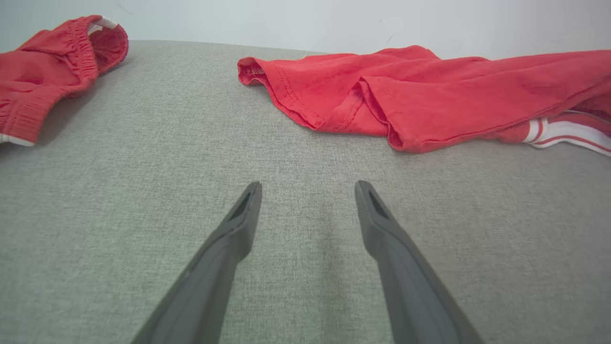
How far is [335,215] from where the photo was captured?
152mm

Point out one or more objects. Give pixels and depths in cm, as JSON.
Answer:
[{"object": "garment", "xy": [405, 100], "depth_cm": 21.7}]

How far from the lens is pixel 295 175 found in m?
0.168

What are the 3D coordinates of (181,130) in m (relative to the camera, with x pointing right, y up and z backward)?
(-0.102, 0.043, -0.188)

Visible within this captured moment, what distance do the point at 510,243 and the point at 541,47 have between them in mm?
738

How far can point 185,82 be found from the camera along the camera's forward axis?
0.242 metres

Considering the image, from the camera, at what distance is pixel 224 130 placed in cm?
19.2

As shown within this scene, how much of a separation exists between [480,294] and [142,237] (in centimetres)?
20.3

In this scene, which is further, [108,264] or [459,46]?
[459,46]

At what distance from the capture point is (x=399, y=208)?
0.159 m

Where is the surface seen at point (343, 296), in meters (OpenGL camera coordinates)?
(0.021, -0.062, -0.125)

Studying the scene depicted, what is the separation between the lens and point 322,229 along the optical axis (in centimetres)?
14.5

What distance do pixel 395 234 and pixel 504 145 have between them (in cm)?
22.1

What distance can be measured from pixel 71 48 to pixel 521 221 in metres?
0.433

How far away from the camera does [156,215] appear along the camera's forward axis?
140 mm

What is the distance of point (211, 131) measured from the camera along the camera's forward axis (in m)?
0.190

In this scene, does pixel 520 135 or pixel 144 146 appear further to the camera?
pixel 520 135

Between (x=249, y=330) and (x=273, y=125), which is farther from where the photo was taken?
(x=273, y=125)
